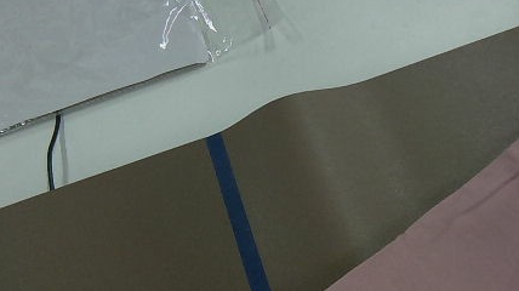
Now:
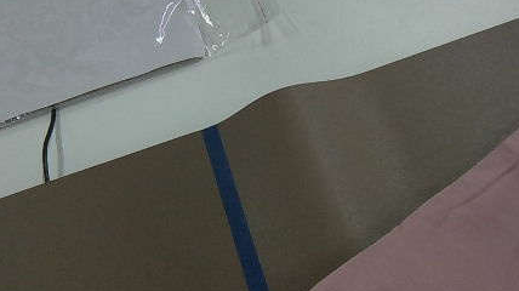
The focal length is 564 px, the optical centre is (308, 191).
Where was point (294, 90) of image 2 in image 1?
[297, 98]
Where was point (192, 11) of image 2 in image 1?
[195, 17]
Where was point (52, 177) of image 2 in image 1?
[57, 185]
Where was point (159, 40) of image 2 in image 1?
[163, 46]
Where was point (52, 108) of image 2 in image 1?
[56, 114]
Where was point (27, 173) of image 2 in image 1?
[32, 180]
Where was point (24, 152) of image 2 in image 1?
[29, 158]
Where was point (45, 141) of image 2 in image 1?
[50, 147]
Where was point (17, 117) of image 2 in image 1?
[21, 122]
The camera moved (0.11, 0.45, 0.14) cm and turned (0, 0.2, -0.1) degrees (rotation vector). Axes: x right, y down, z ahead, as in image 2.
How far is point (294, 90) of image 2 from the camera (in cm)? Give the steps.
In image 1: (297, 98)
Lens distortion: small
Corrected for the turn = (297, 98) rotated by (0, -0.2, 0.1) degrees = (295, 98)
Parallax in y = 98 - 90 = 8 px, too small to triangulate
Depth by eye ≈ 35.0 cm
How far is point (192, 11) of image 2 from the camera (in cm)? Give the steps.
In image 1: (195, 17)
Lens distortion: small
Corrected for the turn = (195, 17) rotated by (0, -0.2, 0.1) degrees = (193, 17)
Parallax in y = 17 - 11 = 6 px, too small to triangulate
Depth by eye ≈ 55.0 cm
